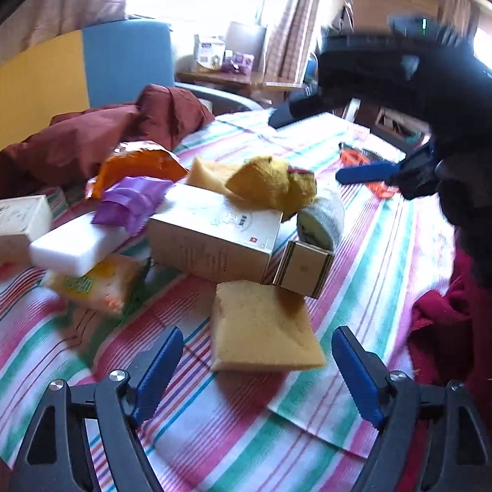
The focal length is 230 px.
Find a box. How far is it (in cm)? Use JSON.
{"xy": [197, 233], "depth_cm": 15.8}
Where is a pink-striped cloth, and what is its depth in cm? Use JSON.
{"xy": [262, 433], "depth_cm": 12.6}
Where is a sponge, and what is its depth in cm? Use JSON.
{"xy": [260, 325], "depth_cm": 14.0}
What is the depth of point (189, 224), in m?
0.159
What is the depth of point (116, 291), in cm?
14.8
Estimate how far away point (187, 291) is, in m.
0.183
